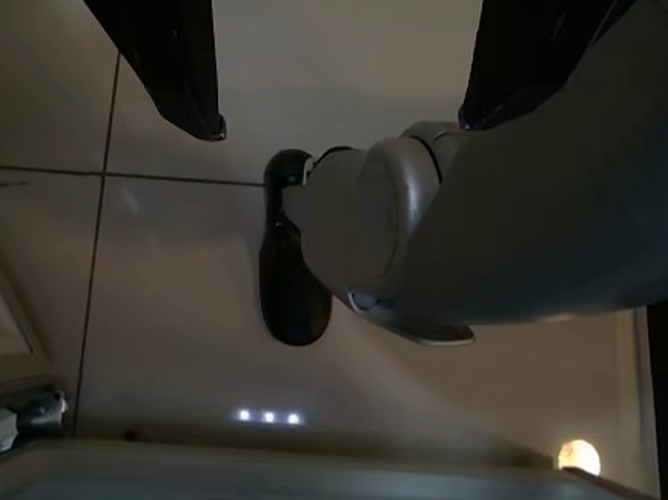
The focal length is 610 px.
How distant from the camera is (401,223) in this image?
23.4cm

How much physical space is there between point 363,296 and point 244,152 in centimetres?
33.7

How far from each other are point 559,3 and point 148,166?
1.756 feet

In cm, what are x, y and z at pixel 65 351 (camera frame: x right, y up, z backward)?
(-23.9, -9.1, -53.0)

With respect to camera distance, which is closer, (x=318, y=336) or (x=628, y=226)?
(x=628, y=226)

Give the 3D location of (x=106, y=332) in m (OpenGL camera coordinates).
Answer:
(-0.207, -0.075, -0.544)

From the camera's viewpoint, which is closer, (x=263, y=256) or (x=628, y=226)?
(x=628, y=226)

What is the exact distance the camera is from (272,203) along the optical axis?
0.57m

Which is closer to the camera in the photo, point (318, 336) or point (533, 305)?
point (533, 305)

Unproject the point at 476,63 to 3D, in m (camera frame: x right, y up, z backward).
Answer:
(0.025, 0.033, -0.109)

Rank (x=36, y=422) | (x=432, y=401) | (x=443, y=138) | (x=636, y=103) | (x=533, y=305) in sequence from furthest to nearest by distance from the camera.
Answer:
(x=432, y=401) → (x=36, y=422) → (x=443, y=138) → (x=533, y=305) → (x=636, y=103)

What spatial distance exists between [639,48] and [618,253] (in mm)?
50

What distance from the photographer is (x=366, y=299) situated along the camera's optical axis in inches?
11.30

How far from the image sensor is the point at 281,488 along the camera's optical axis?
1.535 ft

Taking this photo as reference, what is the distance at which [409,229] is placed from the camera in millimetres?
232

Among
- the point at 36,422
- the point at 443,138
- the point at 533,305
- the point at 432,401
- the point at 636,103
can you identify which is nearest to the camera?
the point at 636,103

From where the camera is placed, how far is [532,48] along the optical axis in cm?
8.6

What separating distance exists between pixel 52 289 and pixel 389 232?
0.40m

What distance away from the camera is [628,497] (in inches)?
17.56

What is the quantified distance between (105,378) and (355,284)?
34.5cm

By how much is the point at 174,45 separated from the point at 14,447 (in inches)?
18.75

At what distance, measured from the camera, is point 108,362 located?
54.1cm

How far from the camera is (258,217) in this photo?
0.58 m
